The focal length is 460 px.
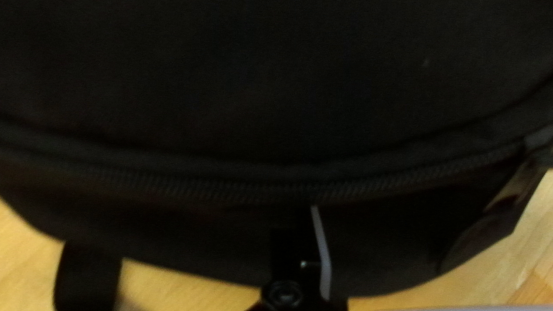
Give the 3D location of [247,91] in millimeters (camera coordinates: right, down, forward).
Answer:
(-7, -16, 116)

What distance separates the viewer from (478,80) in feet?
0.378

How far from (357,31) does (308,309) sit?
0.067 m

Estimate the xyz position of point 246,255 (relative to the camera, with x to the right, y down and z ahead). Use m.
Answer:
(-0.011, 0.038, 0.171)

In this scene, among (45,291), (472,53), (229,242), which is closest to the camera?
(472,53)

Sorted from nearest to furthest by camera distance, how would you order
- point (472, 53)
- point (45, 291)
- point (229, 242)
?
point (472, 53), point (229, 242), point (45, 291)

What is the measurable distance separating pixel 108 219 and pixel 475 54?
0.132 metres

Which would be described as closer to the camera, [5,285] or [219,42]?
[219,42]

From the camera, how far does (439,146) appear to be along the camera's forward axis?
0.382 feet

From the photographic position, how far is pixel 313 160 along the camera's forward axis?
0.386 ft

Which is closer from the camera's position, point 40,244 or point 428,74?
point 428,74

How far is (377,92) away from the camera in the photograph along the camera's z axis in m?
0.116

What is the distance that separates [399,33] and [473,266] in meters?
0.130

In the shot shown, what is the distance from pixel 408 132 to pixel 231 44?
0.049m

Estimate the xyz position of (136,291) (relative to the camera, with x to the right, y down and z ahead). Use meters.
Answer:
(-0.062, 0.060, 0.198)

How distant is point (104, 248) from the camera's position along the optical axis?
187mm

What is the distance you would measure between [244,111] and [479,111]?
0.058 meters

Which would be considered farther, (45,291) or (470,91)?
(45,291)

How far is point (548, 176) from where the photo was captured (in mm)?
220

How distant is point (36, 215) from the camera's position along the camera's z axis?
0.180 metres

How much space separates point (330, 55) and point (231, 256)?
0.090m

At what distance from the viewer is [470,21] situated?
0.115 m

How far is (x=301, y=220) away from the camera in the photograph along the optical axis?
128mm
